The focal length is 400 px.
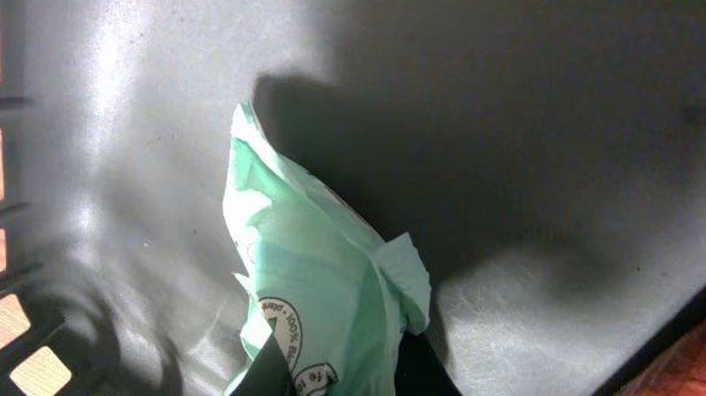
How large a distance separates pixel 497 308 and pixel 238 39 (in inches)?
3.33

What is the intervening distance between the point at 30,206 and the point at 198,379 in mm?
83

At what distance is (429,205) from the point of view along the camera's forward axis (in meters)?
0.09

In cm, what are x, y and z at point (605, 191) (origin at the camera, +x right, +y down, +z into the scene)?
(4.8, -0.1, 7.7)

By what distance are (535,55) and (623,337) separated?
0.214 ft

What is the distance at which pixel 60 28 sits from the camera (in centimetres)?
9.3

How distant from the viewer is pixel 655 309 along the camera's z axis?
85 millimetres

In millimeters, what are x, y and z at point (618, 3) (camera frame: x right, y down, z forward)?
(43, -32, 65)

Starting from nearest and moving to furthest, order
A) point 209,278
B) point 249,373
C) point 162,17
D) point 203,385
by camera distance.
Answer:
point 249,373, point 162,17, point 209,278, point 203,385

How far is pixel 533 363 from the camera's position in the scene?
0.322ft

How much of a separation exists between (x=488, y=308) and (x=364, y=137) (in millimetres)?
50

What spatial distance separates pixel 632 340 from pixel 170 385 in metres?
0.15

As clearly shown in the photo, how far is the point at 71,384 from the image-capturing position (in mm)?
145

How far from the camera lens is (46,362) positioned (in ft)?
0.47

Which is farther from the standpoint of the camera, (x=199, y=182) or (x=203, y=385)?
(x=203, y=385)

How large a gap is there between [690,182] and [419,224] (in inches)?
1.99

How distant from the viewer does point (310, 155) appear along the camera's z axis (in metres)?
0.09

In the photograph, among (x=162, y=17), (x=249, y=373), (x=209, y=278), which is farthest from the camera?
(x=209, y=278)

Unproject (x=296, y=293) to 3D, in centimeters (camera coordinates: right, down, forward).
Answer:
(-1.1, 1.8, 7.4)

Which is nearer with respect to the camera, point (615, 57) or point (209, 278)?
point (615, 57)

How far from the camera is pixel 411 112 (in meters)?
0.08

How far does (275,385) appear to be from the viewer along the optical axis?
63 mm

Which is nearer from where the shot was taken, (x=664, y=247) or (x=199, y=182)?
(x=664, y=247)
